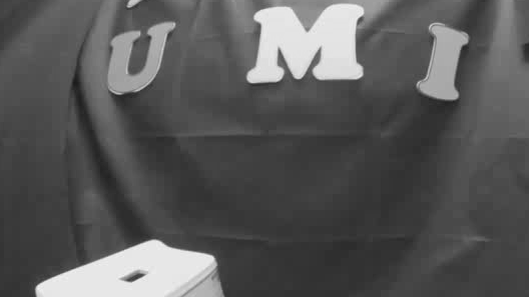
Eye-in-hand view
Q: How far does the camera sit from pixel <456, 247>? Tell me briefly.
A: The picture puts pixel <456, 247> at a depth of 36.3 in.
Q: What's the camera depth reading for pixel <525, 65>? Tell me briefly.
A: The camera is separated from pixel <525, 65> by 32.2 in.
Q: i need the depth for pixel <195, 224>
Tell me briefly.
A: The picture puts pixel <195, 224> at a depth of 46.8 in.
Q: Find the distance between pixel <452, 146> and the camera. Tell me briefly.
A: The distance from the camera to pixel <452, 146> is 37.5 in.
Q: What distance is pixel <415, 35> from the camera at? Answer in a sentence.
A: In this image, the depth of pixel <415, 35> is roughly 38.9 in.
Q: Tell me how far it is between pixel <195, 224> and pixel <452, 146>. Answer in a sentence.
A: The segment joining pixel <195, 224> and pixel <452, 146> has a length of 38.9 in.
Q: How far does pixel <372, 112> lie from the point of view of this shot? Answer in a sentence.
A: Seen from the camera, pixel <372, 112> lies at a depth of 40.1 in.
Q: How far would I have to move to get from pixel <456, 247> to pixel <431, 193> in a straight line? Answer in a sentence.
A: The vector from pixel <456, 247> to pixel <431, 193> has a length of 9.7 in.
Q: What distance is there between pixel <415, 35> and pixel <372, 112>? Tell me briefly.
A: The distance from pixel <415, 35> to pixel <372, 112> is 14.4 in.
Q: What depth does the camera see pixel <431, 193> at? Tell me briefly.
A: The camera is separated from pixel <431, 193> by 38.2 in.
